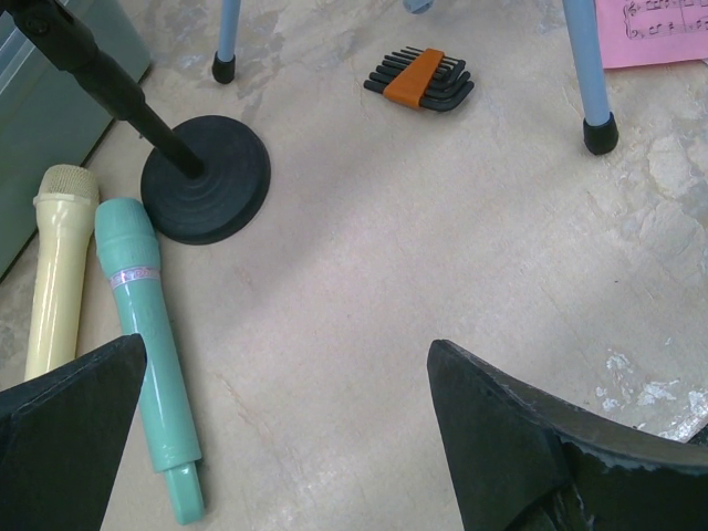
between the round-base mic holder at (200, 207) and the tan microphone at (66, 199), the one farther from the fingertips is the tan microphone.
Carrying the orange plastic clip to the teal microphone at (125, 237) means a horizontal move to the left in the frame.
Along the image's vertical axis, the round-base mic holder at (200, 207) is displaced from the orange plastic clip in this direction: down.
